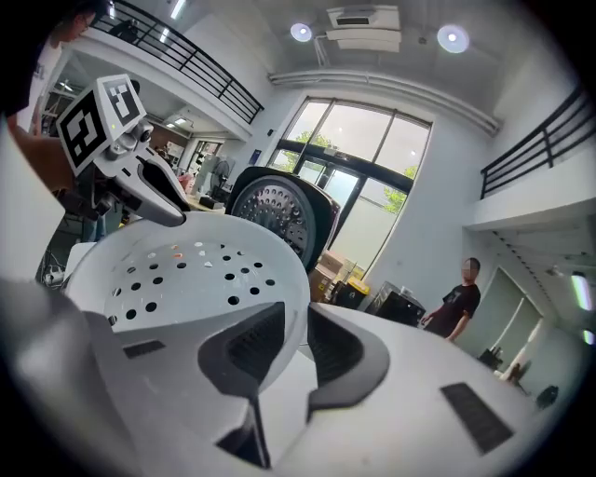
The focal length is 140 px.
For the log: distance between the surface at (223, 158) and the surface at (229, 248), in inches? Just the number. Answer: 200.1
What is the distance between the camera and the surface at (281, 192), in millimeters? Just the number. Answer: 263
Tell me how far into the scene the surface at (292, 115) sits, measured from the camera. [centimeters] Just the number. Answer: 334.8
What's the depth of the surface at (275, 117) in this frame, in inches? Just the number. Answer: 132.1
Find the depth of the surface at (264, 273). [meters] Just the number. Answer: 0.148
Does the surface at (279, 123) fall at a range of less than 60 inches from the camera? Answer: No.
